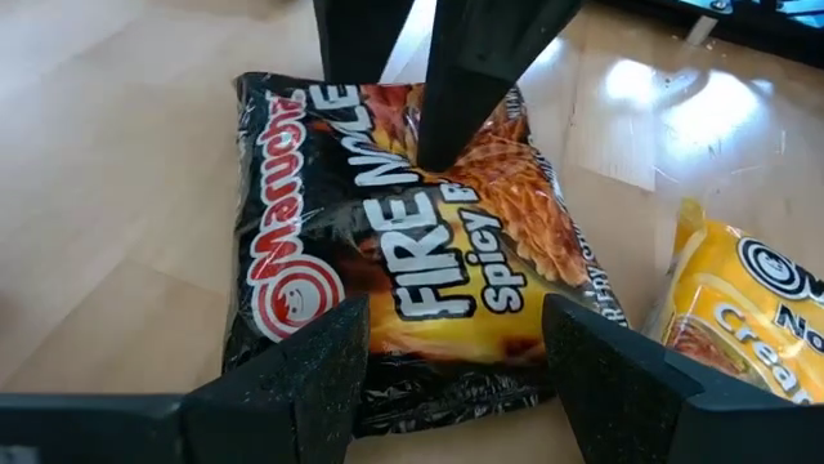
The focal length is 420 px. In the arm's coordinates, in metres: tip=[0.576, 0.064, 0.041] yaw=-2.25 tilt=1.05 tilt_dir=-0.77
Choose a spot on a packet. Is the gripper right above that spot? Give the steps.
Packet: at (401, 245)
Going straight down, the gripper lands at: (451, 314)
Offset right in the picture ≈ -0.015 m
Offset up in the picture ≈ 0.020 m
Picture right, in the arm's axes = (cos(yaw), sin(yaw)) = (cos(-2.25), sin(-2.25)) = (-0.628, -0.778)
Picture up, in the arm's axes = (-sin(yaw), cos(yaw)) = (0.778, -0.628)
Move = offset right · picture right + offset up · picture up = -0.015 · (-0.628, -0.778) + 0.020 · (0.778, -0.628) = (0.025, -0.001) m
Goal = tip + move = (0.576, 0.064) + (0.025, -0.001) = (0.601, 0.063) m
Length of the move = √(0.025² + (-0.001)²) = 0.025 m
Lined up (within 0.02 m)? 0.025 ≥ 0.02, so no
